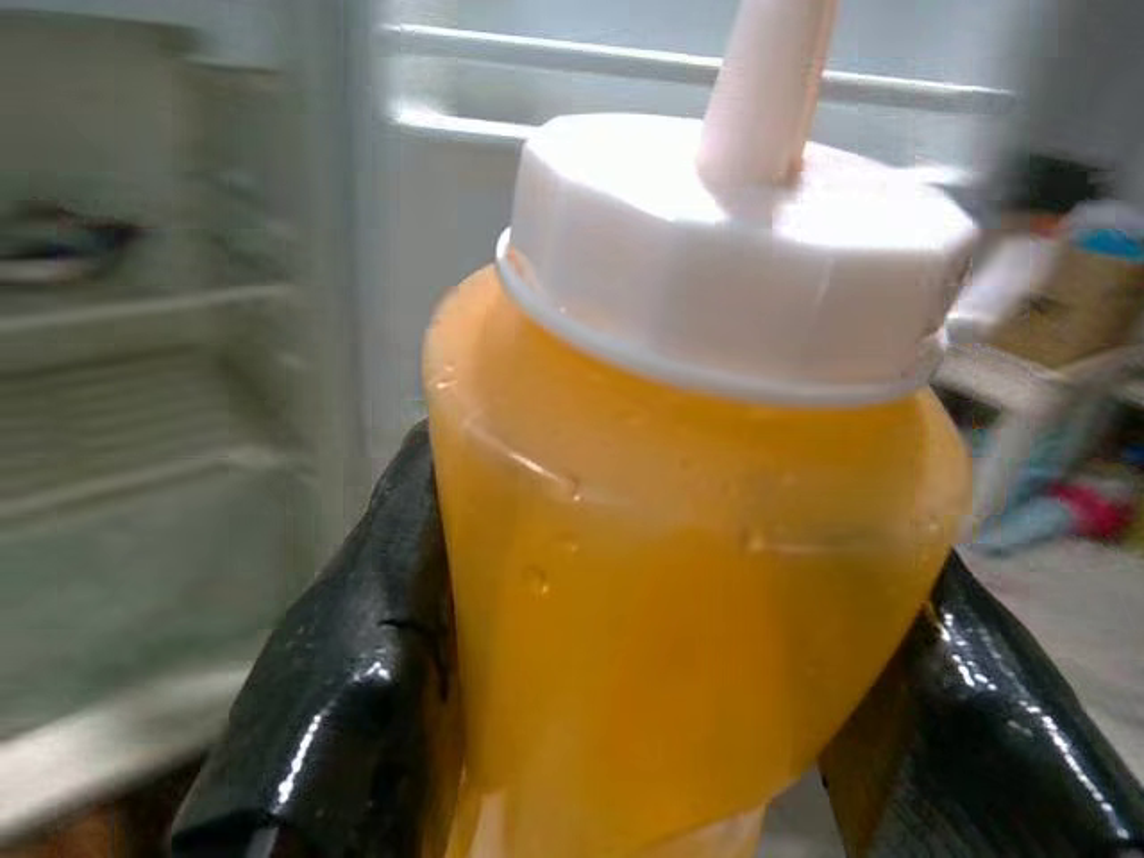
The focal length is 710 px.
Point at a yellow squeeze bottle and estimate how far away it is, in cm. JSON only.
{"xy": [621, 397], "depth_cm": 5.9}
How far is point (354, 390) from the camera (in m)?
0.555
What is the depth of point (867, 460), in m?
0.061
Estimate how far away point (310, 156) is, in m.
0.497
